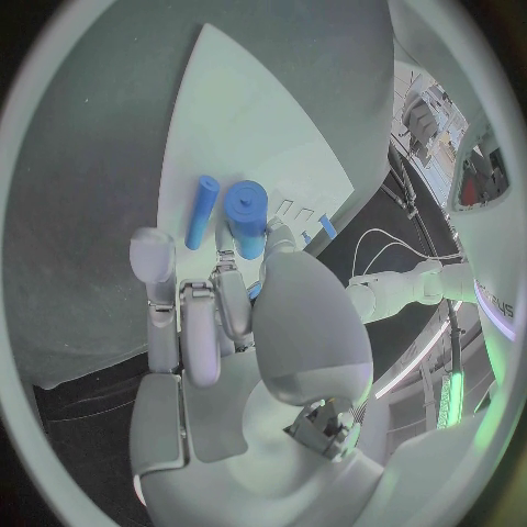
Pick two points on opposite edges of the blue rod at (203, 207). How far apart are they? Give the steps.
Physical size ~ 4.8 cm
Edge pixels: (193, 249), (211, 176)
Size in the image = sqrt((211 - 193)**2 + (249 - 176)**2) = 75 px
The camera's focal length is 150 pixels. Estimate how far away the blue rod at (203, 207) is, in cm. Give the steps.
Distance from the camera = focal length * physical size / size in the image = 150 * 4.8 / 75 = 9.6 cm
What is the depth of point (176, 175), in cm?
7.7
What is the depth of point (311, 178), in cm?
16.3
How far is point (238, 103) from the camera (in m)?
0.066
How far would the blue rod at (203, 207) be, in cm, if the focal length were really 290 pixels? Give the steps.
Distance from the camera = focal length * physical size / size in the image = 290 * 4.8 / 75 = 18.6 cm
